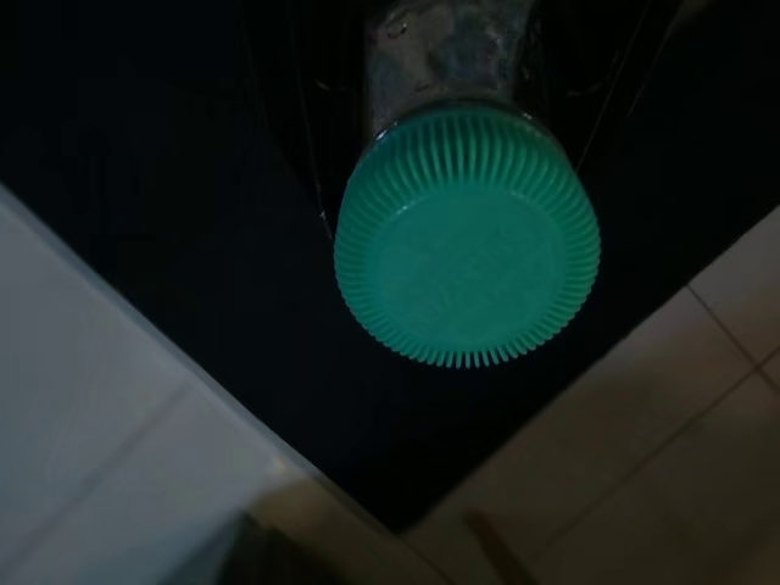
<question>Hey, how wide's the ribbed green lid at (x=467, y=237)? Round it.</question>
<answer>Approx. 4 cm.</answer>
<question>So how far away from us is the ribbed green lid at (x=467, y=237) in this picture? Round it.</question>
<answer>Approx. 6 cm.</answer>
